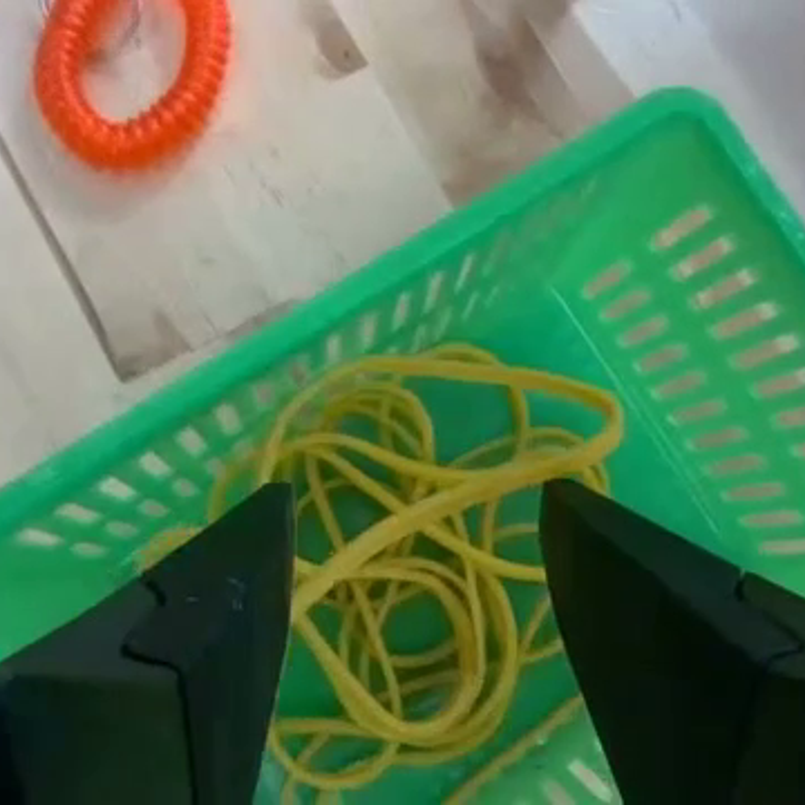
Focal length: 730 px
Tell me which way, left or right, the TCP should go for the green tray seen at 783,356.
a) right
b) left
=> a
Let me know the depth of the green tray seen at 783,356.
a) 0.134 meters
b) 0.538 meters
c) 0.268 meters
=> a
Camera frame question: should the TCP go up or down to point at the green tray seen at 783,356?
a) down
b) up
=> b
